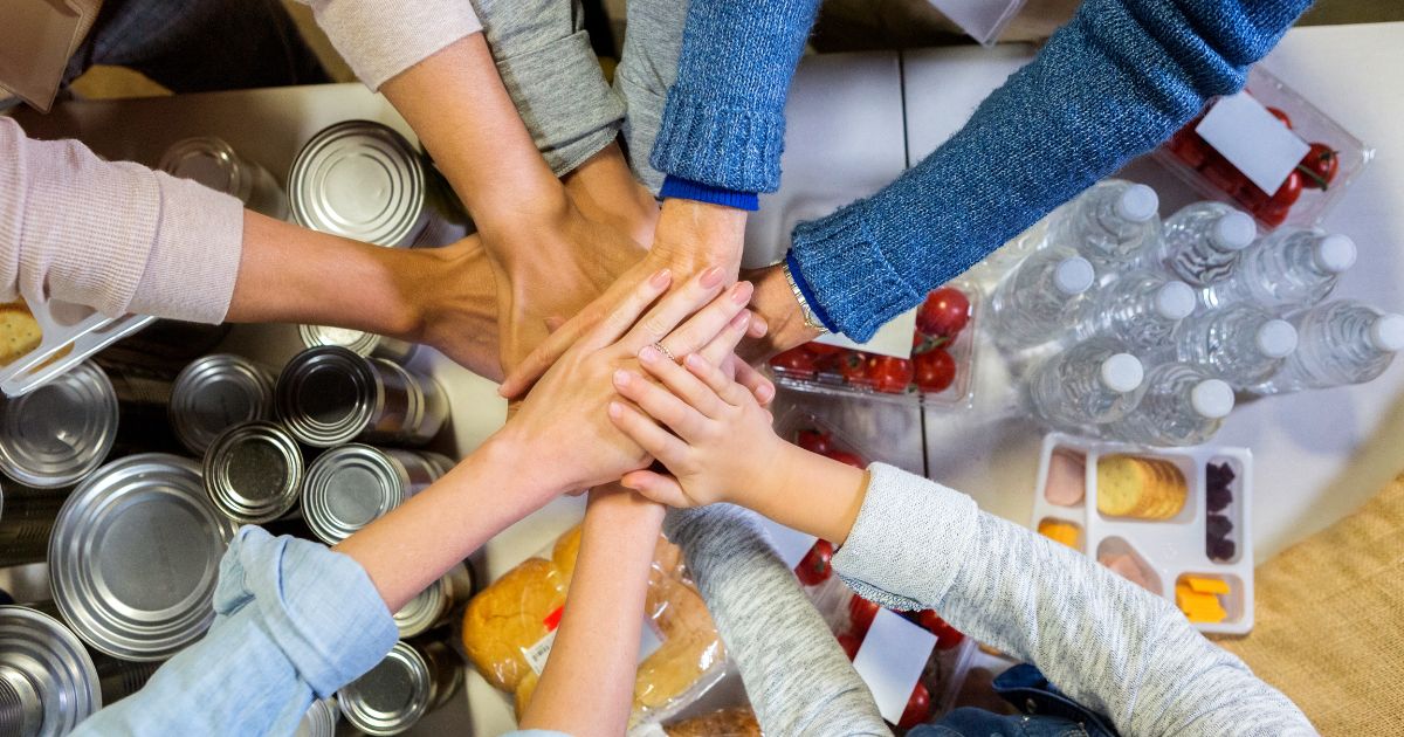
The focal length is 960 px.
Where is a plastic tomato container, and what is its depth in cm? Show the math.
Pixel: (1250, 195)
Opposite edges: (1157, 159), (1374, 153)
Apparent size = sqrt((1374 - 1157)^2 + (159 - 153)^2) = 217 px
Real size ≈ 15.5 cm
Depth = focal length * real size / apparent size = 960 * 15.5 / 217 = 68.6 cm
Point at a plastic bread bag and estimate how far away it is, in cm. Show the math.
Pixel: (539, 610)
Opposite edges: (463, 615), (722, 646)
Apparent size = sqrt((722 - 463)^2 + (646 - 615)^2) = 261 px
Real size ≈ 18.1 cm
Depth = focal length * real size / apparent size = 960 * 18.1 / 261 = 66.6 cm
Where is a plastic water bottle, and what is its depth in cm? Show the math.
Pixel: (1285, 269)
Opposite edges: (1201, 297), (1354, 247)
Apparent size = sqrt((1354 - 1201)^2 + (297 - 247)^2) = 161 px
Real size ≈ 11.0 cm
Depth = focal length * real size / apparent size = 960 * 11.0 / 161 = 65.6 cm
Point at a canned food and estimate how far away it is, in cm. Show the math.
Pixel: (138, 556)
Opposite edges: (122, 658), (156, 454)
Apparent size = sqrt((156 - 122)^2 + (658 - 454)^2) = 207 px
Real size ≈ 12.8 cm
Depth = focal length * real size / apparent size = 960 * 12.8 / 207 = 59.4 cm
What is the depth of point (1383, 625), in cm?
56.8
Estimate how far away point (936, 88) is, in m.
0.711
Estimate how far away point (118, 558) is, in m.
0.598
